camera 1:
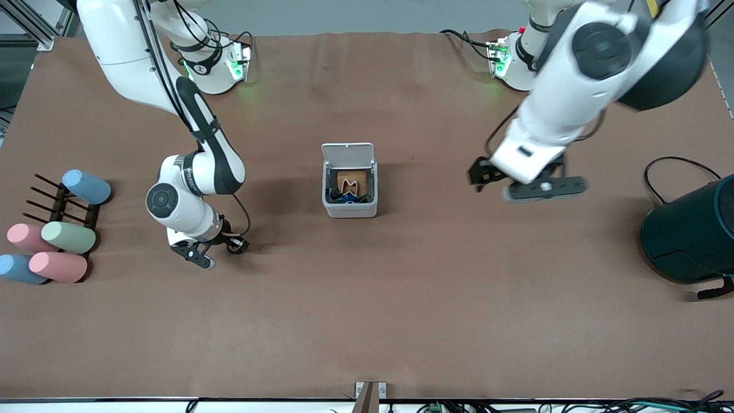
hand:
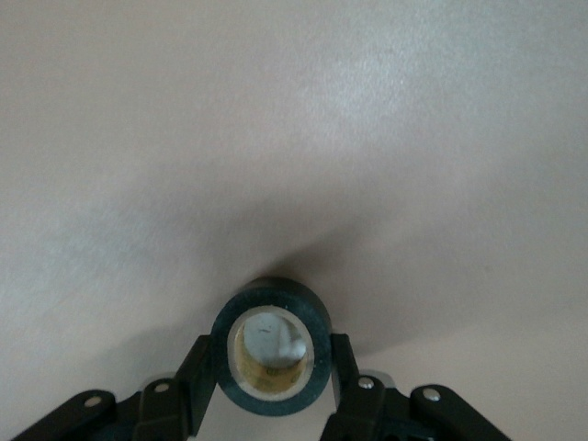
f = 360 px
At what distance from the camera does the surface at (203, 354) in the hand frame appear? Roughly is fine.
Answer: 14 centimetres
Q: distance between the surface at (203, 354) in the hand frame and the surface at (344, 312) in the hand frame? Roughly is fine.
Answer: 6 centimetres
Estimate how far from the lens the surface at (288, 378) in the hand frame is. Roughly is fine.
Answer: 15 centimetres
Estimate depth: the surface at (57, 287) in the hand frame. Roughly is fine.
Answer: 17 centimetres
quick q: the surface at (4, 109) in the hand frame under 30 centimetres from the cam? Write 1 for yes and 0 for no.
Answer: 1
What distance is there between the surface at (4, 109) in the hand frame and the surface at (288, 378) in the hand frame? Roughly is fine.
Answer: 17 centimetres
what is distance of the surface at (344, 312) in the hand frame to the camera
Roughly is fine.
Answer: 16 centimetres
